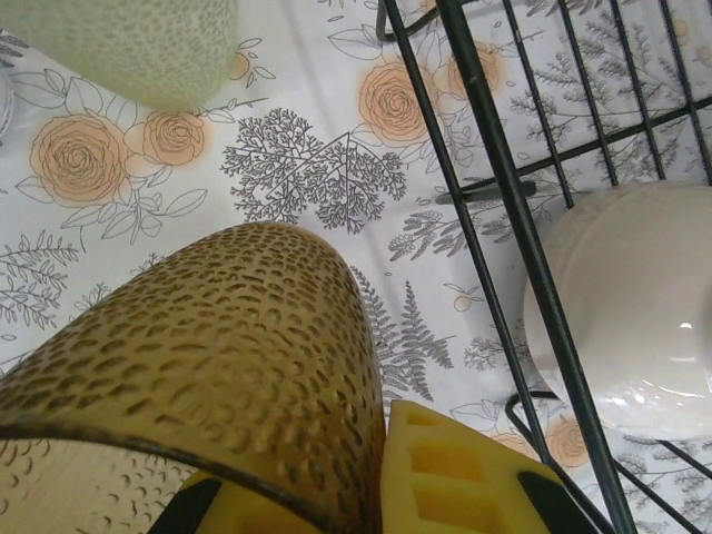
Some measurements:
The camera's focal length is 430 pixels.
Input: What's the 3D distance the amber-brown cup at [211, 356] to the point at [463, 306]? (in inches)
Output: 6.9
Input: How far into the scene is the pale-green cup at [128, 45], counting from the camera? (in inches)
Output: 4.5
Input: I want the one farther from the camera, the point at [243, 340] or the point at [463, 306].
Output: point at [463, 306]
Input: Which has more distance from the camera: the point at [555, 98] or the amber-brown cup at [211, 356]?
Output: point at [555, 98]
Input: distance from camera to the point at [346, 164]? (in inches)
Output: 8.2
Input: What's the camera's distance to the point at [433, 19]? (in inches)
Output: 8.3
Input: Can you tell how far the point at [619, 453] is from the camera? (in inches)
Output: 9.2
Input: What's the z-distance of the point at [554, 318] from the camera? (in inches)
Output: 4.0
